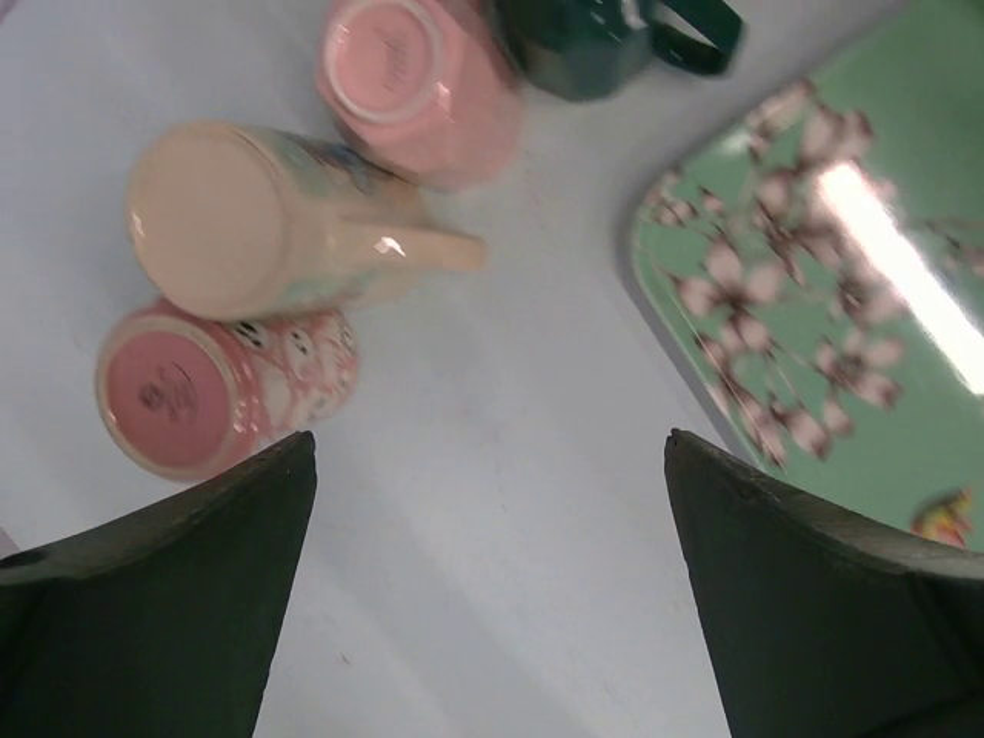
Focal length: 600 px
Find the true width of the handle at (377, 246). -> 18 millimetres.
In this picture, how far from the camera is the handle at (377, 246)? -> 262 millimetres.
Tell me which of the green floral tray and the teal mug sits nearer to the lens. -> The teal mug.
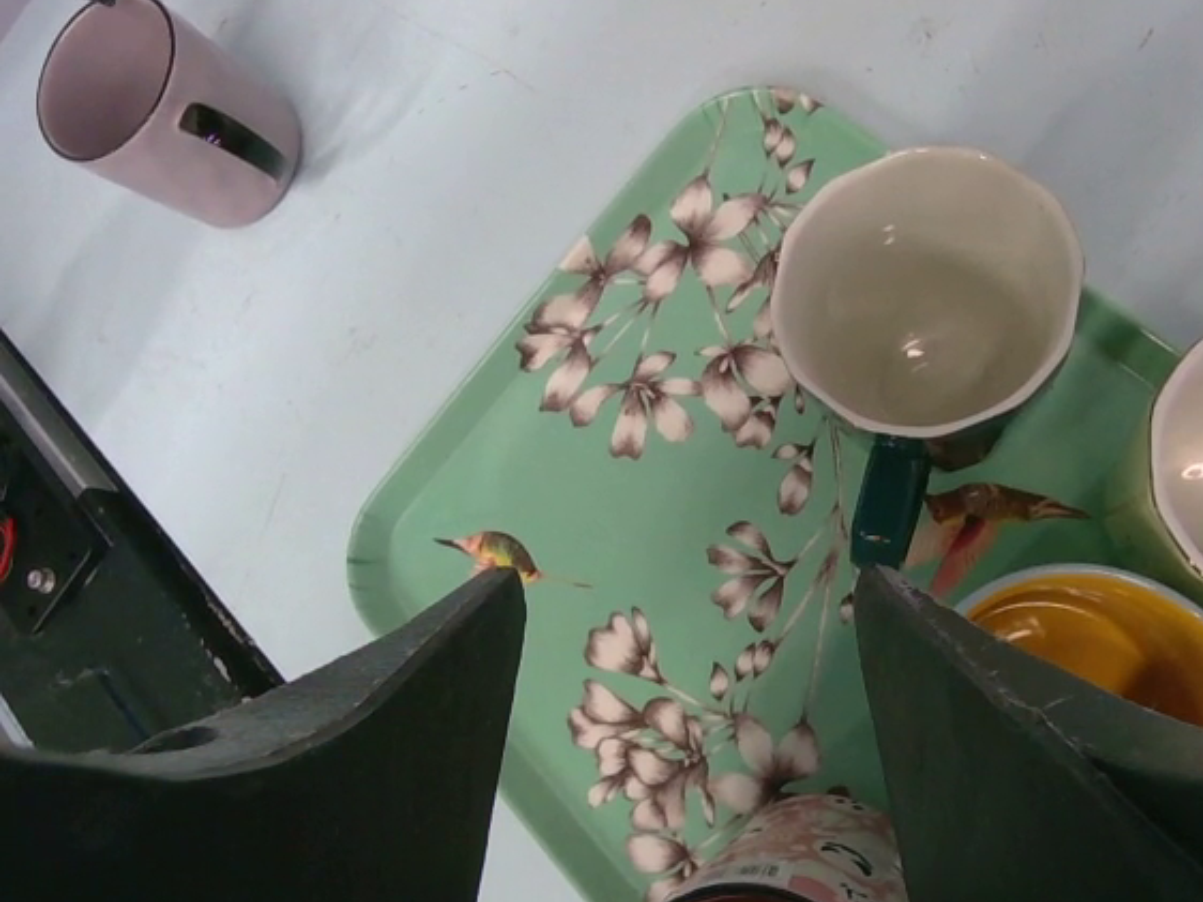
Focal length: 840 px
Find the true width of the mauve mug at (206, 140). -> 83 millimetres.
In this picture, how far from the camera is the mauve mug at (206, 140)? -> 405 millimetres.
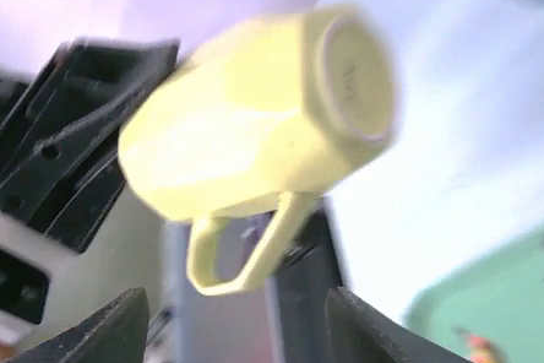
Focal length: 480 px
In this picture, how far from the camera is the handle? -> 191 millimetres.
